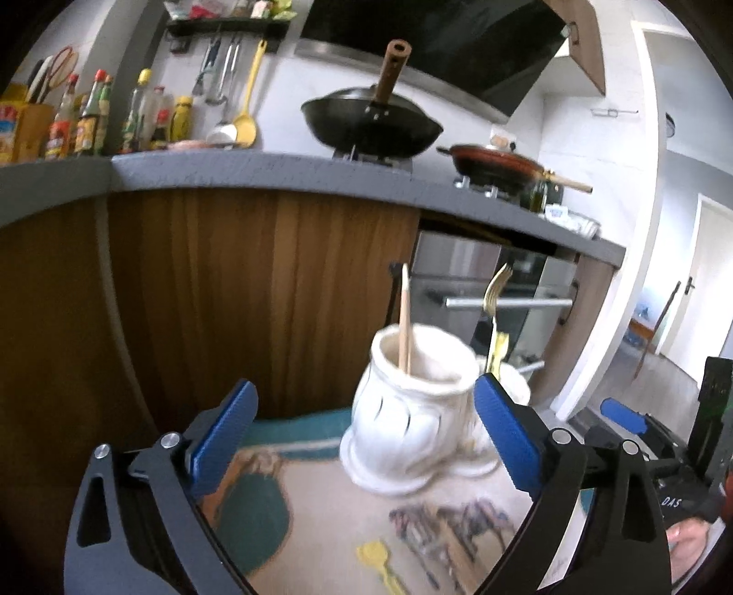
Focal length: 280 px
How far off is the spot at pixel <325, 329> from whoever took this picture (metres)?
Its depth is about 0.445 m.

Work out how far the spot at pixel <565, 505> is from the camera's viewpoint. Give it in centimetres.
Approximately 4.0 cm.

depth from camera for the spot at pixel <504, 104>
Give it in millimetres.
Roughly 850 mm from the viewpoint.

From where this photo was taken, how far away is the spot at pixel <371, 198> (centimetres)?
Somewhere near 37.8 cm.

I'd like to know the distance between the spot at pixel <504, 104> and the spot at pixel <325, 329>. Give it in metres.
That's roughly 1.144 m.

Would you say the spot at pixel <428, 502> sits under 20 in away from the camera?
yes

